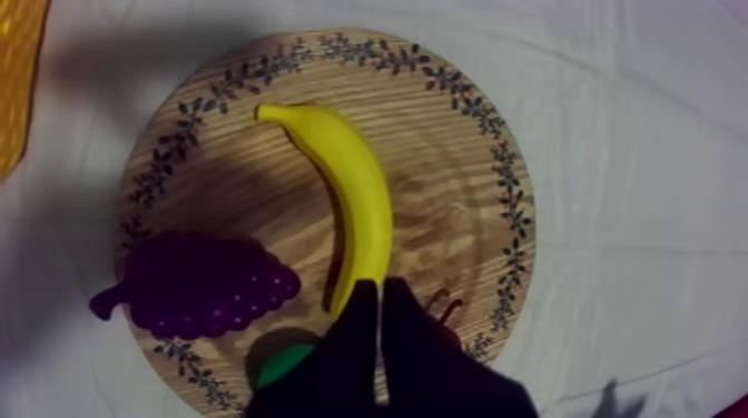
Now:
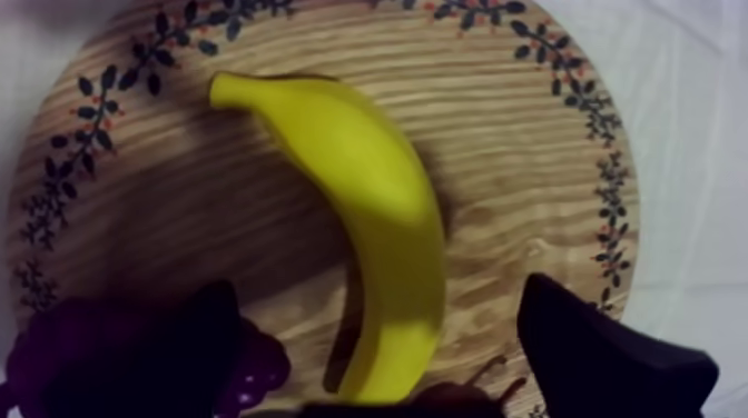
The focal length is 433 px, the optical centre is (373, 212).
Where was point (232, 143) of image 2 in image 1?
[267, 143]
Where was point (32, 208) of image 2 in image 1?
[141, 181]
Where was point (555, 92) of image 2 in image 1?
[455, 107]
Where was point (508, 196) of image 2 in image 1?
[431, 173]
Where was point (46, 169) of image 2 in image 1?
[153, 156]
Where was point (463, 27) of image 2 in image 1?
[393, 73]
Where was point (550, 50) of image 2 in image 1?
[448, 82]
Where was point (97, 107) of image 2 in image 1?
[189, 120]
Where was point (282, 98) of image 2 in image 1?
[297, 115]
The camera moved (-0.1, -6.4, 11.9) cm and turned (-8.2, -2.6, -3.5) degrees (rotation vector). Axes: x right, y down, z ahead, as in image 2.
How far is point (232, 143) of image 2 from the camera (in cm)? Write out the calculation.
Match in image 1: (267, 143)
Lens distortion: small
Corrected for the turn = (267, 143) rotated by (8.2, 2.6, 3.5) degrees = (291, 73)
Parallax in y = 73 − 143 = -70 px
Pixels from centre = 73 − 212 = -139 px
Depth = (focal length × move down − pixels from centre × move ahead) ÷ parallax = (433 × (-6.4) − (-139) × 11.9) ÷ (-70) = (-2771.2 − (-1654.1)) ÷ (-70) = -1117.1 ÷ (-70) = 16.0 cm
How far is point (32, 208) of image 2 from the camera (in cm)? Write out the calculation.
Match in image 1: (141, 181)
Lens distortion: too large to triangulate
Estimated depth ≈ 13.3 cm
